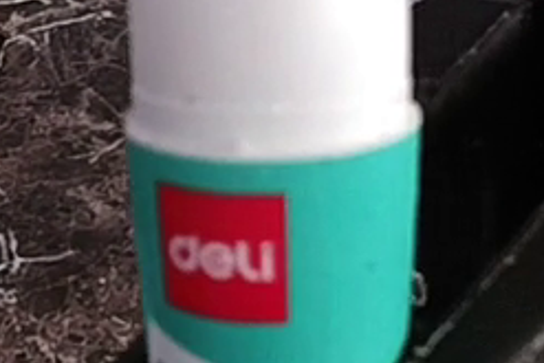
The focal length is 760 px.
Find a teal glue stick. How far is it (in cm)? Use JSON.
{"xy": [272, 117], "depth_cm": 5.0}
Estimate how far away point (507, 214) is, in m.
0.104
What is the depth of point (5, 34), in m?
0.624
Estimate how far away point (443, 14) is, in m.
0.109
